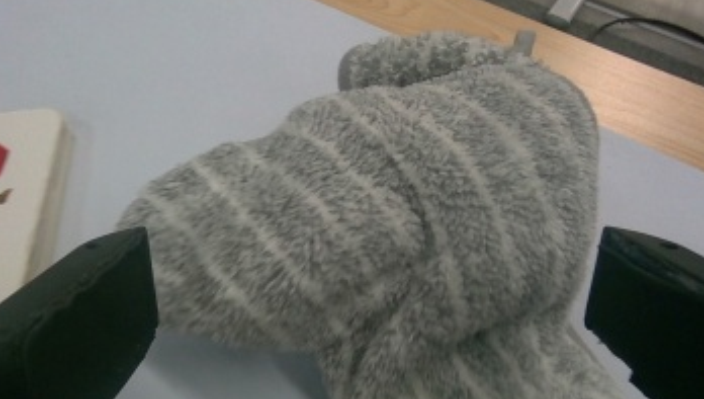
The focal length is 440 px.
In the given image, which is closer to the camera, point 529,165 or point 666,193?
point 529,165

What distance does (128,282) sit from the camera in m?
0.07

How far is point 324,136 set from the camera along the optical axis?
128mm

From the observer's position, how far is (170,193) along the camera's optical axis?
11.5cm

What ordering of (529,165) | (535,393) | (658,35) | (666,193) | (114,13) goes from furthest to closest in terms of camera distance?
(658,35) > (114,13) > (666,193) > (529,165) > (535,393)

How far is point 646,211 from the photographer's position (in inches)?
7.50

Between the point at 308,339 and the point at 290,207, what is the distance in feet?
0.12

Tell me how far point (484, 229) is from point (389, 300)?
3.1 centimetres

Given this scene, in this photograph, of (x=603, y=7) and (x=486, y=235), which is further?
(x=603, y=7)

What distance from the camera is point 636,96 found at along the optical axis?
0.26 metres

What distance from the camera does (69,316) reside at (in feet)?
0.19

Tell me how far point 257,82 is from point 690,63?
1.73 metres

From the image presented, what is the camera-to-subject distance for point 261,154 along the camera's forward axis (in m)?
0.12

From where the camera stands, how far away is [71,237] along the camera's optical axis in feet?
0.53

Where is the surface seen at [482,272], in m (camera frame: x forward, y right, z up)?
(0.114, 0.034, -0.019)

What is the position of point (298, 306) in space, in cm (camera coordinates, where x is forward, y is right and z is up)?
(11.2, -1.4, -2.8)

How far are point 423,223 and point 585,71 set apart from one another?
0.21 meters

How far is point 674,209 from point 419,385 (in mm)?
154

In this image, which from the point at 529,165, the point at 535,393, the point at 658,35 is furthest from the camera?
the point at 658,35

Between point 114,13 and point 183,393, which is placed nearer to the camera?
point 183,393

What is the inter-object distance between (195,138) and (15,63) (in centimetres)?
10.5

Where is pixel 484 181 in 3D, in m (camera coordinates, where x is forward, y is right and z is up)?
(0.121, 0.036, 0.005)

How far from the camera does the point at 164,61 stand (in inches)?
8.55
